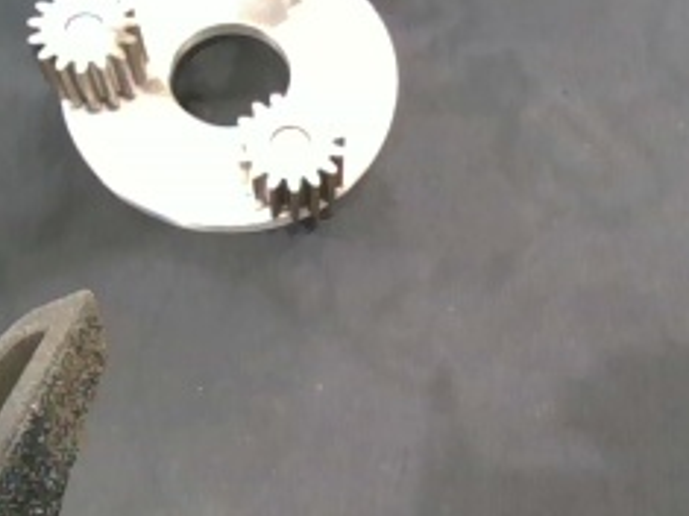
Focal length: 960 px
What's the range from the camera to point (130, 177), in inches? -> 15 inches.
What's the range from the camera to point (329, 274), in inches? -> 15 inches.
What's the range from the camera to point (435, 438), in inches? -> 14 inches.
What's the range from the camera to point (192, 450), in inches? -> 14 inches.
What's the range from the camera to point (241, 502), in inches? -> 13 inches.
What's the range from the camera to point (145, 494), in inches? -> 13 inches.
